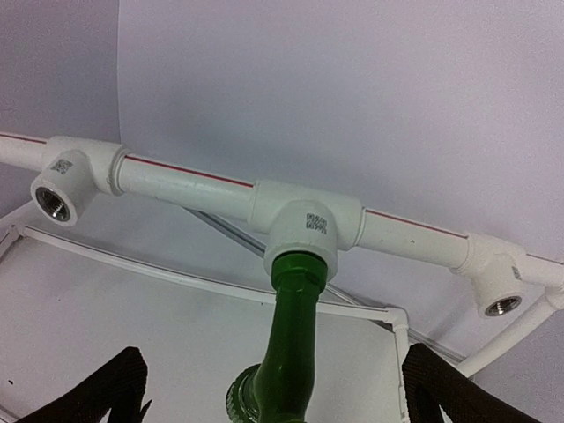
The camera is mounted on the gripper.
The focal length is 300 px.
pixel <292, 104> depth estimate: 20 in
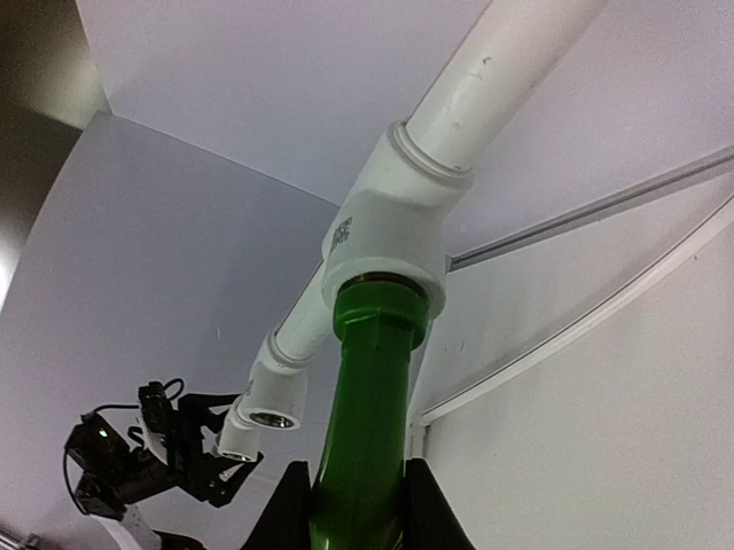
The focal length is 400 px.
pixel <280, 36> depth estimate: 18 in
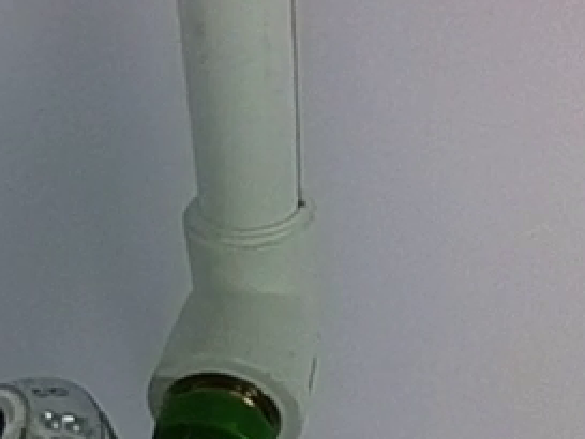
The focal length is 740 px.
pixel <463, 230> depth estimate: 20 in
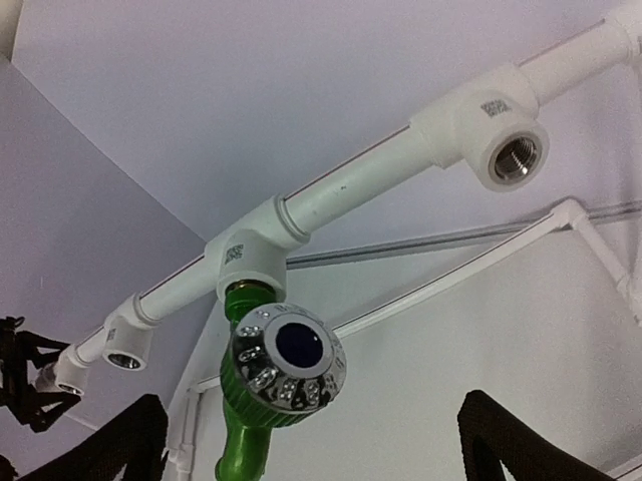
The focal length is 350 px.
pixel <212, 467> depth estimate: 23 in
